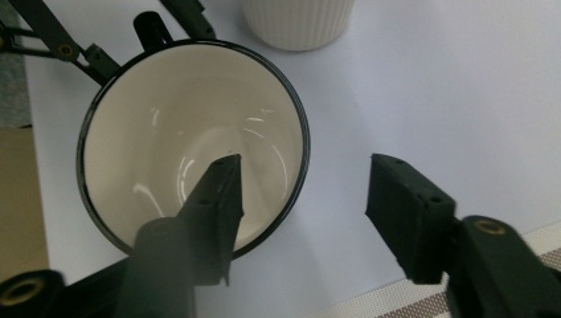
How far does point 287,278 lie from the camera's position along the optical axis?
0.606 ft

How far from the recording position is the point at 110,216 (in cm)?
11.1

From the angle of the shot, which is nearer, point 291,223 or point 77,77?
point 291,223

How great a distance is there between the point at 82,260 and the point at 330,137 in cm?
18.8

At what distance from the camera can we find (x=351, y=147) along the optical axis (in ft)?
0.68

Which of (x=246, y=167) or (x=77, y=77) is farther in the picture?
(x=77, y=77)

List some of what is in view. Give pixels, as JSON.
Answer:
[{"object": "empty mug", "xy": [191, 142]}]

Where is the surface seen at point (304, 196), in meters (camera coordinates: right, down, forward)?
(0.017, 0.026, 0.198)

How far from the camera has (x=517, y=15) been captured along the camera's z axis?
23.0 centimetres

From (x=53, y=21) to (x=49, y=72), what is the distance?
0.13m

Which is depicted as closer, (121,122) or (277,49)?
(121,122)

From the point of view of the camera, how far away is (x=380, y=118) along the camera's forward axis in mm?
211

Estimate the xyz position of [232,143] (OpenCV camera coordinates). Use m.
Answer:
(-0.033, -0.010, 0.197)

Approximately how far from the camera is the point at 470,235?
0.06 m

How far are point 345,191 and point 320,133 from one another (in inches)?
1.78

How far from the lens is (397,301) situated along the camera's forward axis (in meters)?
0.18

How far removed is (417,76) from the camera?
0.22 metres

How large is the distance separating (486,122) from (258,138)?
166 mm
